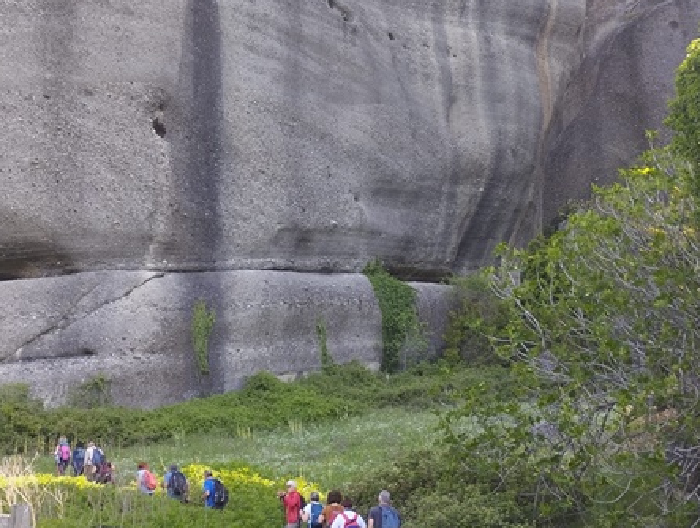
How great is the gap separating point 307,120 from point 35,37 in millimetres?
6175

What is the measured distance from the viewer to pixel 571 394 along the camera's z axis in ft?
36.1

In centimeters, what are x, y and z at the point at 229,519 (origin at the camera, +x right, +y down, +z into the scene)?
(-126, 267, 1193)

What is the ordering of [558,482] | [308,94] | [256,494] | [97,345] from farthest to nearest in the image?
[308,94] → [97,345] → [256,494] → [558,482]

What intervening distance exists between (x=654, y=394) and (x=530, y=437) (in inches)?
55.9

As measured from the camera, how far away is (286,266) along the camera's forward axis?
80.6 feet

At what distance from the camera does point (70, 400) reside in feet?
68.0

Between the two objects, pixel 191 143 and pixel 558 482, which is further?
pixel 191 143

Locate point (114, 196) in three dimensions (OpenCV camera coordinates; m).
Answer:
(-4.68, -1.33, 22.30)

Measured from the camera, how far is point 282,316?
23.6 metres

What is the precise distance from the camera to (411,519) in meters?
11.4

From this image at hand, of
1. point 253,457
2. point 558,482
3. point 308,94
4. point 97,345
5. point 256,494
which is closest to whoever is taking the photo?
point 558,482

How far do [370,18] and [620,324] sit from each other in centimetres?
1751

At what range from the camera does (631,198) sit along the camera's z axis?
40.5 ft

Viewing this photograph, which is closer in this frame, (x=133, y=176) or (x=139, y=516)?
(x=139, y=516)

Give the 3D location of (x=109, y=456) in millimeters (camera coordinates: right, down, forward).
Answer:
(-3854, 3077, 18123)

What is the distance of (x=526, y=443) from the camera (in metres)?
12.2

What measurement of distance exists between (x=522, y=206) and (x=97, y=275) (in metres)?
13.4

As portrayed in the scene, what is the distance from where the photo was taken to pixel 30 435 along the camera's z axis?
745 inches

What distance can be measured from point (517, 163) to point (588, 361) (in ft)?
62.9

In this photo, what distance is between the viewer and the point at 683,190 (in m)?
11.1

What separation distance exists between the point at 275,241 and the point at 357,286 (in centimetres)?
236

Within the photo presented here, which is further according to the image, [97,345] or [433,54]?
[433,54]
